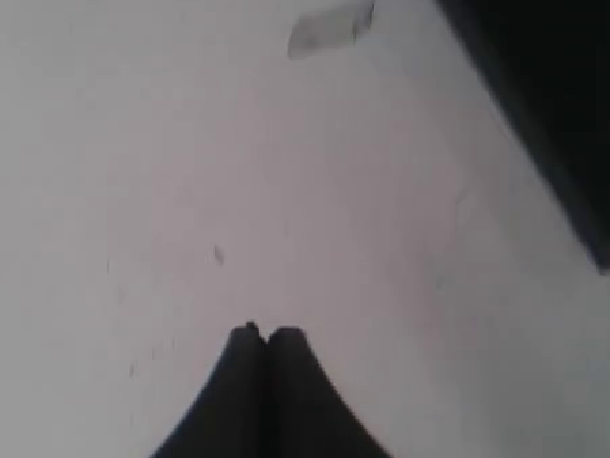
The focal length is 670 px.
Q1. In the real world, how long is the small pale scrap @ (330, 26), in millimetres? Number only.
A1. 49

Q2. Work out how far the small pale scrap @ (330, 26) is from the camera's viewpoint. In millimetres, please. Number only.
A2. 377

